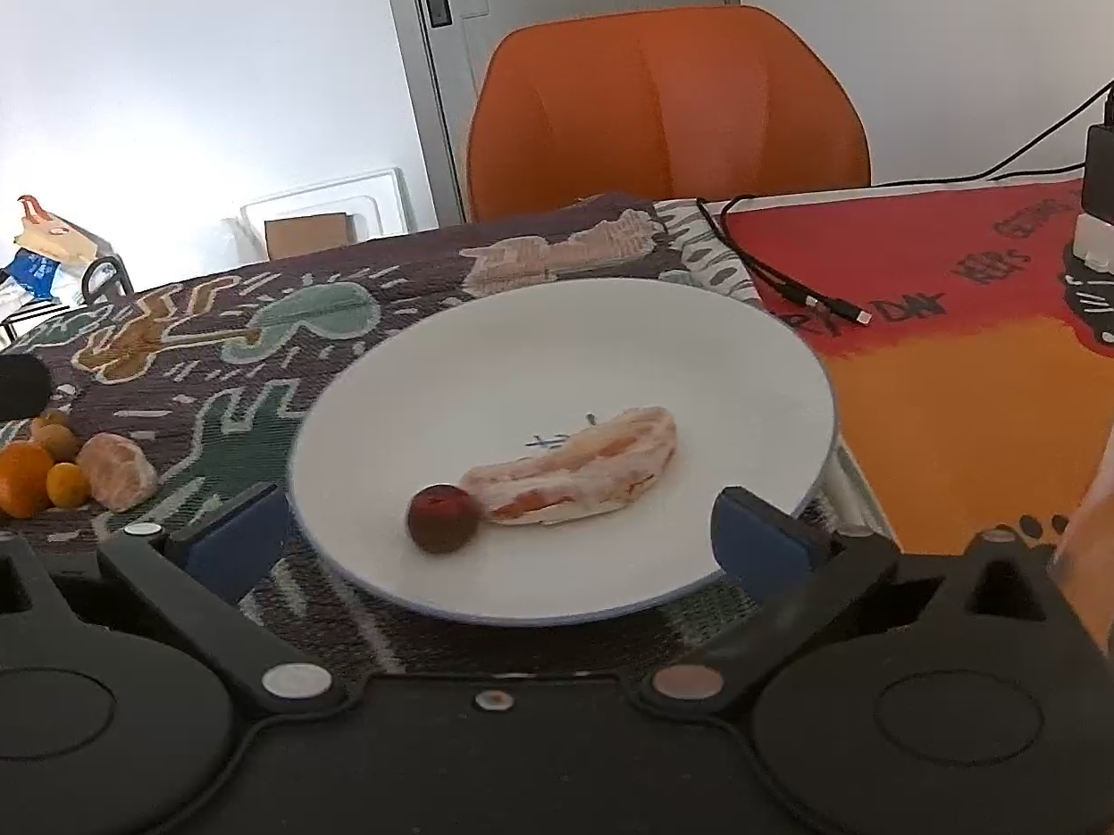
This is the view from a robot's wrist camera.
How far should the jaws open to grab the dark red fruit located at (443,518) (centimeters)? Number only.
2.6
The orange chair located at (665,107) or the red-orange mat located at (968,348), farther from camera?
orange chair
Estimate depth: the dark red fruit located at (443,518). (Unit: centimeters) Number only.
22.9
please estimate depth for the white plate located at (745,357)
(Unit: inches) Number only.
10.6
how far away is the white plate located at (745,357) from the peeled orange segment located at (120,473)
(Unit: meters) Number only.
0.308
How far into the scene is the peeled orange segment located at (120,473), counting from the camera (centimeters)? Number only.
30.0
